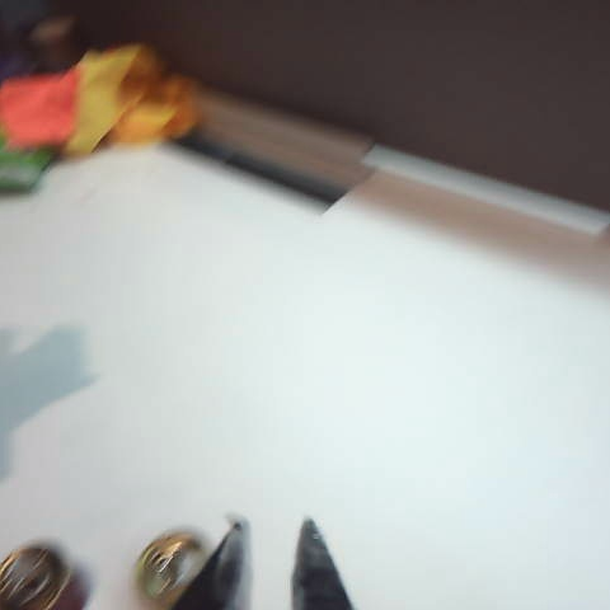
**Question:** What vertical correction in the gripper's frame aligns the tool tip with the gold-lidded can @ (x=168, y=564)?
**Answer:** 27.7 cm down

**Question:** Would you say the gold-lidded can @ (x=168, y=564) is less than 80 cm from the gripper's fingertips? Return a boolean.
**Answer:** True

